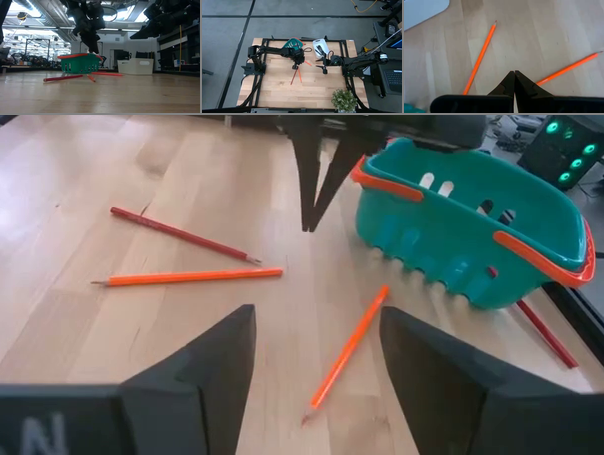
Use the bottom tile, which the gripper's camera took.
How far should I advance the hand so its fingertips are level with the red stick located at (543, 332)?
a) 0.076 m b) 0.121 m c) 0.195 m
c)
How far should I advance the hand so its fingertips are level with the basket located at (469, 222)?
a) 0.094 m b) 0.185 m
b)
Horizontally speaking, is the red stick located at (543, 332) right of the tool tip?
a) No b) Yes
b)
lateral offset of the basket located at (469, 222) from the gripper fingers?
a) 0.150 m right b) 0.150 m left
a)
